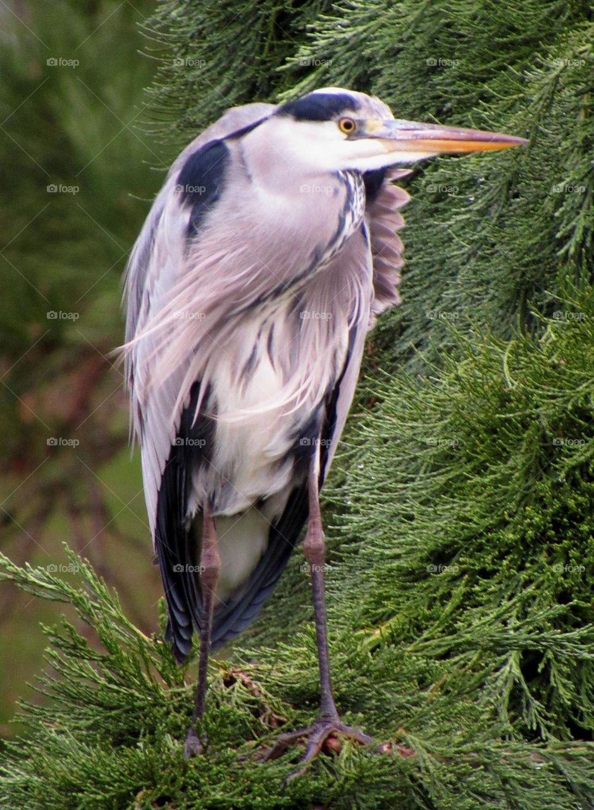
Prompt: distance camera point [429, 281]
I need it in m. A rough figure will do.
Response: roughly 1.56 m

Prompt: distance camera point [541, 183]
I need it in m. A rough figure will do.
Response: roughly 1.41 m

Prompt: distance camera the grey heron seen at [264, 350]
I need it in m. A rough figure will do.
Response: roughly 1.34 m

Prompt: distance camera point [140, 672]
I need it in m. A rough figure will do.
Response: roughly 1.21 m

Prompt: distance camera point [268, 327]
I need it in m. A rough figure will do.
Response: roughly 1.35 m

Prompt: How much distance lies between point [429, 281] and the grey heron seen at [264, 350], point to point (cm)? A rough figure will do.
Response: roughly 28 cm

